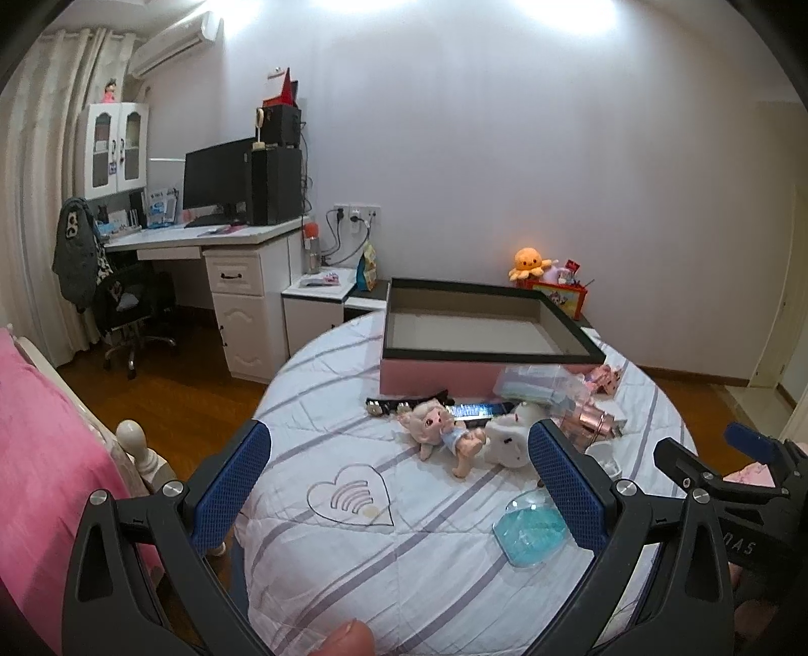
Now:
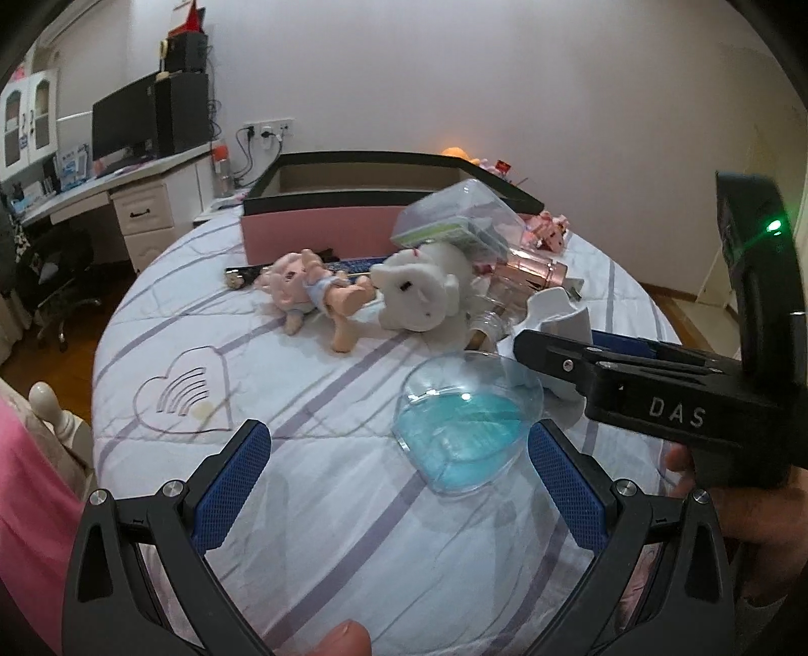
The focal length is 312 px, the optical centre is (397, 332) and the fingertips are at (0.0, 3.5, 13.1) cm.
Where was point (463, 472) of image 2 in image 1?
[529, 555]
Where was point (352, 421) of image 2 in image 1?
[469, 523]
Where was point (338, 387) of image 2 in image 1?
[460, 502]
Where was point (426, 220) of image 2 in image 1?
[522, 386]
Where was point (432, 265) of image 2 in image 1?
[526, 428]
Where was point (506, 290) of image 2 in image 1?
[570, 435]
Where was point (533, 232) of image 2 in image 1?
[594, 382]
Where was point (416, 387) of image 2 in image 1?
[508, 505]
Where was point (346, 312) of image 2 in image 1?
[468, 454]
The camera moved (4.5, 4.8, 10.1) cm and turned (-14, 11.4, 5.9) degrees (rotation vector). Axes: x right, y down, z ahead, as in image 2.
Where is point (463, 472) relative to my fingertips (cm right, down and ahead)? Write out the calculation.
Match in image 1: (529, 555)
Lens distortion: too large to triangulate
Estimated depth ≈ 12.4 cm
Right of the camera ≈ 2.9 cm
Down from the camera ≈ 6.1 cm
Offset = (right, down, depth) - fingertips = (2.9, 6.1, 12.4) - (0.0, 3.5, 13.1) = (2.9, 2.6, -0.7) cm
Between the fingers? no
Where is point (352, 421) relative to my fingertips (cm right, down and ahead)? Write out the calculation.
Match in image 1: (469, 523)
Lens distortion: too large to triangulate
Estimated depth ≈ 14.2 cm
Right of the camera ≈ -2.1 cm
Down from the camera ≈ 4.2 cm
Offset = (right, down, depth) - fingertips = (-2.1, 4.2, 14.2) - (0.0, 3.5, 13.1) = (-2.1, 0.7, 1.1) cm
Between the fingers? maybe
